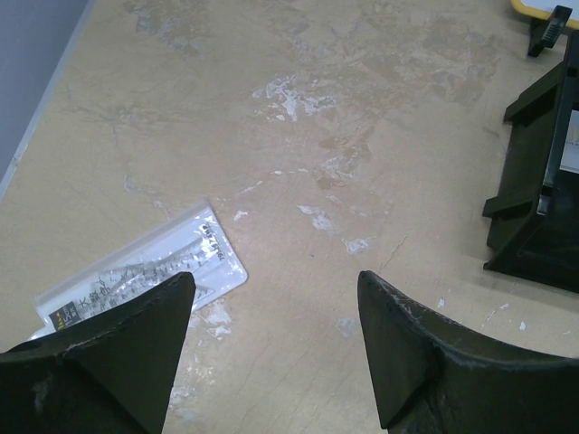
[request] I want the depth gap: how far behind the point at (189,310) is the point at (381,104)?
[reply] 18.7 cm.
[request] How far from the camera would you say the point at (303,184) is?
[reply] 32.0 cm.
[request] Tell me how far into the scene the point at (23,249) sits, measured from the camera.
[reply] 32.0 cm.
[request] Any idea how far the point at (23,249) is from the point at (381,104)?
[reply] 35.7 cm.
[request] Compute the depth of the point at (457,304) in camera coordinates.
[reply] 30.3 cm.
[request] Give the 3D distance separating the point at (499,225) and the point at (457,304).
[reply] 7.6 cm.
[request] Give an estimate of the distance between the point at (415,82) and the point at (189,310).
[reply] 29.7 cm.
